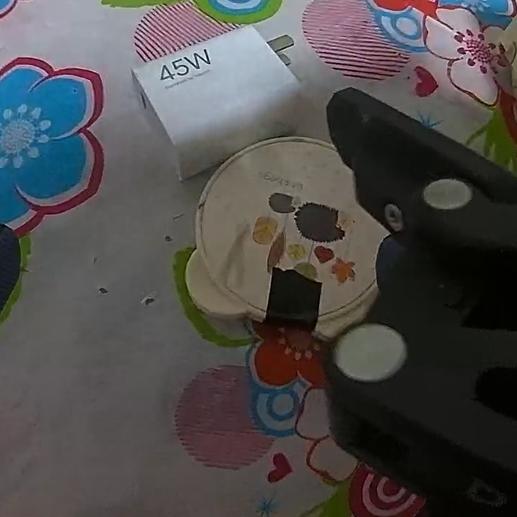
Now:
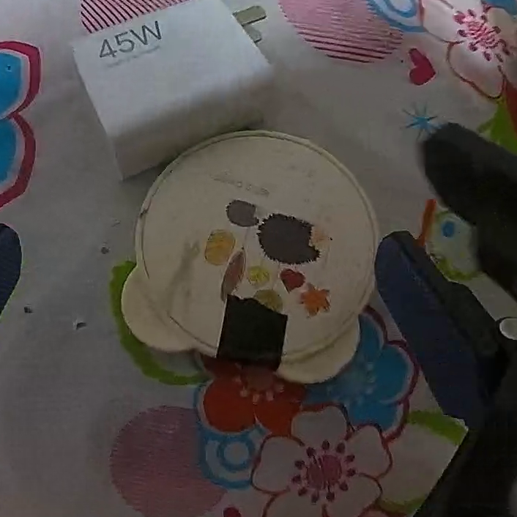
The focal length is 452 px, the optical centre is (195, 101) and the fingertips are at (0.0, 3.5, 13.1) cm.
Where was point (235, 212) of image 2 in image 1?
[276, 202]
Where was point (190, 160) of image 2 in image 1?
[238, 161]
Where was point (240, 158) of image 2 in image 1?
[279, 159]
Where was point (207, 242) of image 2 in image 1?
[255, 226]
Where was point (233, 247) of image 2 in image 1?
[275, 230]
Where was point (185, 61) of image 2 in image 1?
[230, 82]
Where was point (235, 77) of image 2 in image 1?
[272, 94]
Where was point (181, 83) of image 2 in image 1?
[228, 100]
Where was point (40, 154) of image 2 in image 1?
[108, 162]
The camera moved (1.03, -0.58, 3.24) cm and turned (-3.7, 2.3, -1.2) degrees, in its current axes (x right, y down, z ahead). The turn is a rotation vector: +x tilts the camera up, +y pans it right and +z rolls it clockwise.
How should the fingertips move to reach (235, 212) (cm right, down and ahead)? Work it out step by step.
Same point in image 1: (276, 202)
Lens distortion: small
With the camera's turn undone = (276, 202) rotated by (3.7, -2.3, 1.2) degrees = (255, 173)
Shift in y = 173 - 212 = -39 px
Pixels from centre = 173 - 101 = 72 px
Depth = (focal length * move down - pixels from centre * move ahead) / shift = (452 * (-0.58) - 72 * 3.24) / (-39) = (-262.16 - 233.28) / (-39) = -495.44 / (-39) = 12.7 cm
Right of the camera = (x - centre x) * depth / focal length = (235 - 195) * 12.7 / 452 = 1.1 cm
Down from the camera = (y - centre y) * depth / focal length = (212 - 101) * 12.7 / 452 = 3.1 cm
Offset = (right, down, depth) - fingertips = (1.1, 3.1, 12.7) - (0.0, 3.5, 13.1) = (1.1, -0.4, -0.4) cm
Between the fingers? yes
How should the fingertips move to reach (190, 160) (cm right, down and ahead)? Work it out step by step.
Same point in image 1: (238, 161)
Lens distortion: small
With the camera's turn undone = (238, 161) rotated by (3.7, -2.3, 1.2) degrees = (219, 132)
Shift in x = 219 - 190 = 29 px
Pixels from centre = 219 - 195 = 24 px
Depth = (focal length * move right - pixels from centre * move ahead) / shift = (452 * 1.03 - 24 * 3.24) / 29 = (465.56 - 77.76) / 29 = 387.8 / 29 = 13.4 cm
Right of the camera = (x - centre x) * depth / focal length = (190 - 195) * 13.4 / 452 = -0.1 cm
Down from the camera = (y - centre y) * depth / focal length = (160 - 101) * 13.4 / 452 = 1.7 cm
Offset = (right, down, depth) - fingertips = (-0.1, 1.7, 13.4) - (0.0, 3.5, 13.1) = (-0.1, -1.8, 0.3) cm
Between the fingers? maybe
